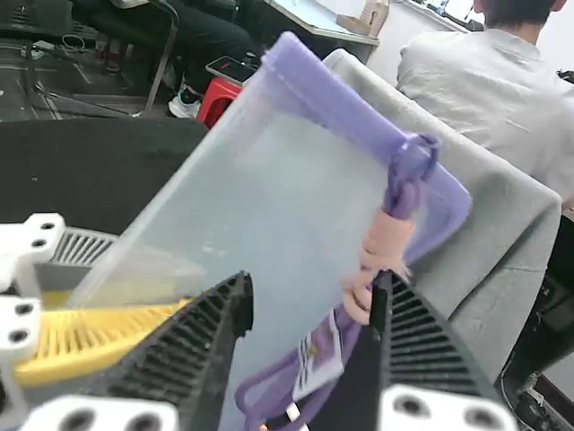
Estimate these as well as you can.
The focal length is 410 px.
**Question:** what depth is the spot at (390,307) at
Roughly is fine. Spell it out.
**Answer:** one hundred fourteen millimetres

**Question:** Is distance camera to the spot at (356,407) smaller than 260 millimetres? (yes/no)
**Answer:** no

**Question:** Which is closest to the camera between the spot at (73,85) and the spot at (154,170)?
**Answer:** the spot at (154,170)

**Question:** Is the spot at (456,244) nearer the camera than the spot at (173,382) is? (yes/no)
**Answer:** no

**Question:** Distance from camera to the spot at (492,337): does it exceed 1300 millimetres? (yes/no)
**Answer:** no

